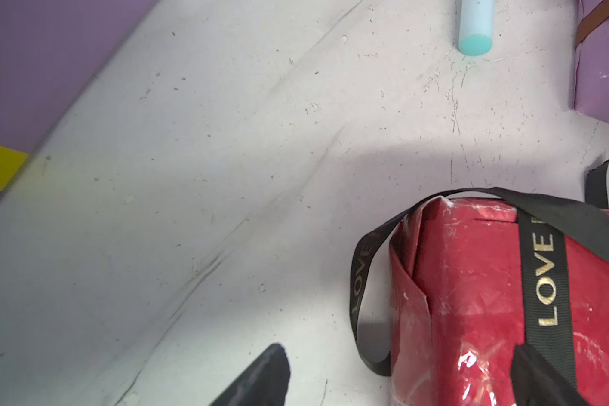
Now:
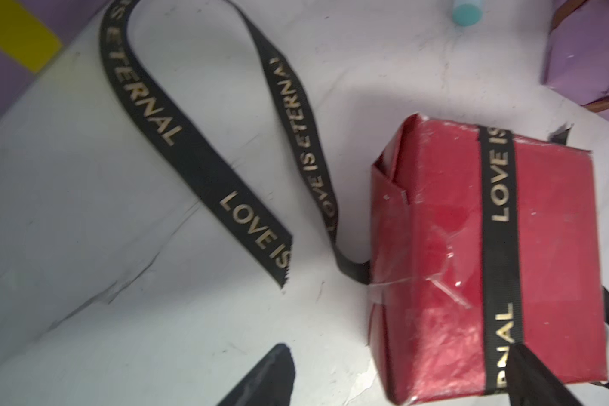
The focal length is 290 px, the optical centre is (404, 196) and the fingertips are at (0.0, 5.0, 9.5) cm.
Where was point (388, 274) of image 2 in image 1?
[410, 394]
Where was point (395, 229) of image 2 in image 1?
[417, 339]
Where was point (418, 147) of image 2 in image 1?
[442, 241]
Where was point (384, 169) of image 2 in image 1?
[401, 255]
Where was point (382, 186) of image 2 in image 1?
[401, 280]
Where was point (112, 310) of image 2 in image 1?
out of view
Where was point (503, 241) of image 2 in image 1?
[553, 350]
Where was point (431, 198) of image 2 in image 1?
[460, 308]
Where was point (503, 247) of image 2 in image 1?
[553, 360]
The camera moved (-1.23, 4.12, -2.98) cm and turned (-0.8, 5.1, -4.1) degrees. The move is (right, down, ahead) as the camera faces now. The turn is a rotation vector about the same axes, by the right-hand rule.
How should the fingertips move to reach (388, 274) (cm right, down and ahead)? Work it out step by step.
In image 1: (410, 394)
Lens distortion: small
With the camera's turn undone = (410, 394) rotated by (0.8, -5.1, 4.1) degrees = (370, 388)
Parallax in y = 388 - 274 = 114 px
Pixels from centre = 388 - 196 = 192 px
Depth = (focal length × move down - pixels from centre × move ahead) / parallax = (290 × 4.12 - 192 × (-2.98)) / 114 = (1194.8 - (-572.16)) / 114 = 1766.96 / 114 = 15.5 cm
Right of the camera ≈ -0.9 cm
Down from the camera ≈ 3.8 cm
From the fingertips = (right, down, depth) - fingertips = (-0.9, 3.8, 15.5) - (0.0, 5.0, 9.5) = (-0.9, -1.2, 6.0) cm
If I closed now, would that point be between the fingertips? no
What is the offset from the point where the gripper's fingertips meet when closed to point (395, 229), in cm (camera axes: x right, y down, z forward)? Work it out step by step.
In image 1: (417, 339)
Lens distortion: small
With the camera's turn undone = (417, 339) rotated by (0.8, -5.1, 4.1) degrees = (381, 334)
Parallax in y = 334 - 229 = 105 px
Pixels from centre = 334 - 196 = 138 px
Depth = (focal length × move down - pixels from centre × move ahead) / parallax = (290 × 4.12 - 138 × (-2.98)) / 105 = (1194.8 - (-411.24)) / 105 = 1606.04 / 105 = 15.3 cm
Right of the camera = (x - centre x) × depth / focal length = (395 - 404) × 15.3 / 290 = -0.5 cm
Down from the camera = (y - centre y) × depth / focal length = (229 - 196) × 15.3 / 290 = 1.7 cm
From the fingertips = (right, down, depth) - fingertips = (-0.5, 1.7, 15.3) - (0.0, 5.0, 9.5) = (-0.5, -3.3, 5.8) cm
If I closed now, would that point be between the fingertips? no
